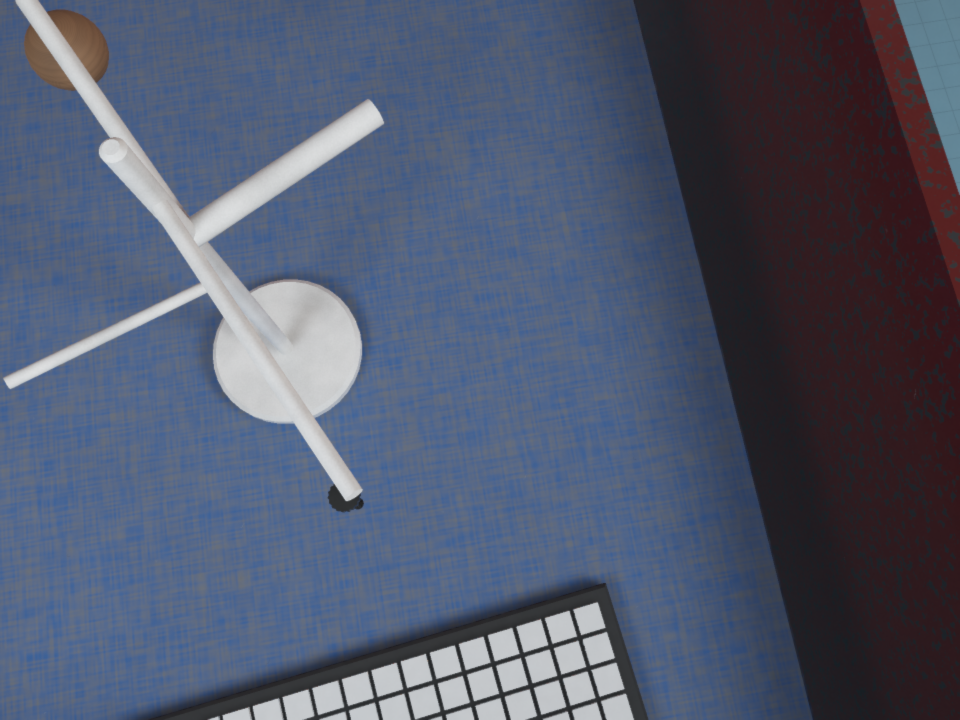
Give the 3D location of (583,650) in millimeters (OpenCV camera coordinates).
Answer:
(66, 184, 528)

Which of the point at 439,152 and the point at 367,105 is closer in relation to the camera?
the point at 367,105

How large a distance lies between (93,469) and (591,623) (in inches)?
13.78

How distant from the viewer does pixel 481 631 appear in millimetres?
531

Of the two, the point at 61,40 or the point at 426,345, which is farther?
the point at 426,345

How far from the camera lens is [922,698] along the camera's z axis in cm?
55.6

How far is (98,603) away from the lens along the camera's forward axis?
1.799ft

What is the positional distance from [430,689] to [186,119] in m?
0.449

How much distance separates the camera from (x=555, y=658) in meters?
0.527

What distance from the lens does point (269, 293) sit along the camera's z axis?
0.586 m

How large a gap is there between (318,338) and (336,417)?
56mm

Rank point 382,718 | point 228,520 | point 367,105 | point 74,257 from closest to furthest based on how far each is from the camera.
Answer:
point 367,105 → point 382,718 → point 228,520 → point 74,257

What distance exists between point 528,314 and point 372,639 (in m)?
0.245

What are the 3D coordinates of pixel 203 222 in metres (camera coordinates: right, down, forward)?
(-0.125, -0.062, 0.378)

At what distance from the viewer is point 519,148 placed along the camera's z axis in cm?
62.9

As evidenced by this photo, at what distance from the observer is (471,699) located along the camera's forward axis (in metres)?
0.521

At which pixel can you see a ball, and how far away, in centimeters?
[79,42], 42.1 centimeters

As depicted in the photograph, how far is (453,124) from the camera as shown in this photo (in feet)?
2.080
